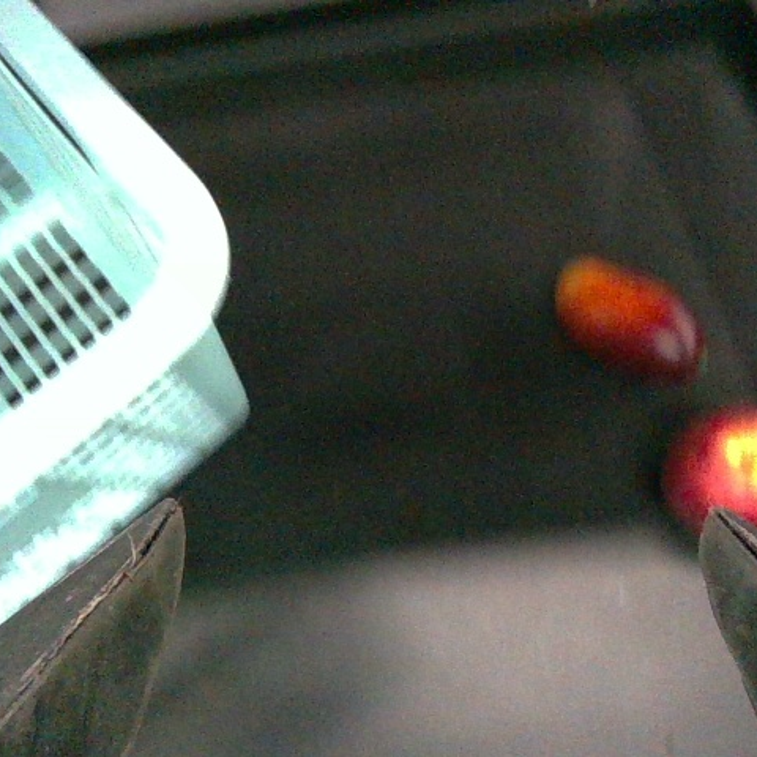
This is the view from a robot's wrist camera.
- L/R of the oblong orange-red fruit w.r.t. gripper: right
- approach-axis distance from fingertips to the red apple: 22.2 cm
- the oblong orange-red fruit observed depth: 44.4 cm
- the red apple lateral offset from jaws: right by 19.7 cm
